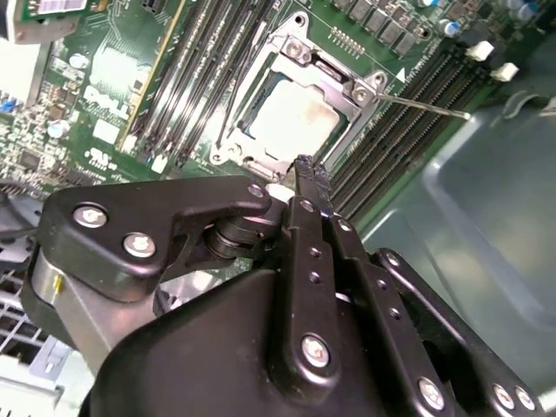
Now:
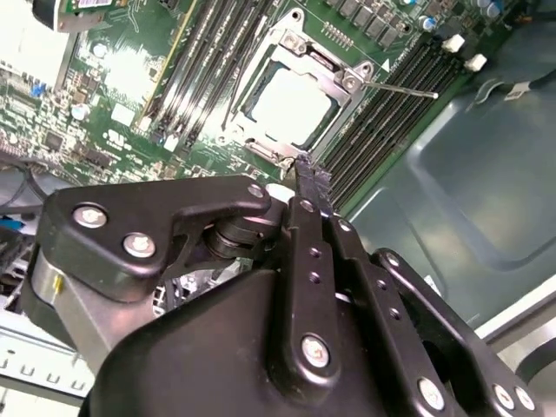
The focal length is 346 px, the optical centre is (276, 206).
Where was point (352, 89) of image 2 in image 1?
[363, 102]
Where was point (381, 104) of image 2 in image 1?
[395, 118]
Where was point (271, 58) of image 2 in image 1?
[271, 68]
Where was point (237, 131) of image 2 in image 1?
[234, 149]
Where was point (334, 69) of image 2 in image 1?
[342, 80]
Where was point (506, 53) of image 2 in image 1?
[539, 61]
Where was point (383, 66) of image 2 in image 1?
[398, 76]
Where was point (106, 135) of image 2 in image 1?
[88, 153]
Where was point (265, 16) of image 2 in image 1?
[264, 21]
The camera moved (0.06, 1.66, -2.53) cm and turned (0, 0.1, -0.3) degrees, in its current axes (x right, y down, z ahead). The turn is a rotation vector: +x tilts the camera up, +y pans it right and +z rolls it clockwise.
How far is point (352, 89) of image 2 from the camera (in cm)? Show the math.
Same point in image 1: (363, 102)
Lens distortion: small
Corrected for the turn = (363, 102) rotated by (0, -0.1, 0.3) degrees = (363, 103)
Parallax in y = 103 − 89 = 14 px
Pixels from centre = 103 − 206 = -103 px
Depth = (focal length × move down − pixels from centre × move ahead) / parallax = (346 × 1.66 − (-103) × (-2.53)) / 14 = (574.36 − 260.59) / 14 = 313.77 / 14 = 22.4 cm
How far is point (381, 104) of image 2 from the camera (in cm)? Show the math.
Same point in image 1: (395, 118)
Lens distortion: small
Corrected for the turn = (395, 118) rotated by (0, -0.1, 0.3) degrees = (395, 119)
Parallax in y = 119 − 104 = 15 px
Pixels from centre = 119 − 206 = -87 px
Depth = (focal length × move down − pixels from centre × move ahead) / parallax = (346 × 1.66 − (-87) × (-2.53)) / 15 = (574.36 − 220.11) / 15 = 354.25 / 15 = 23.6 cm
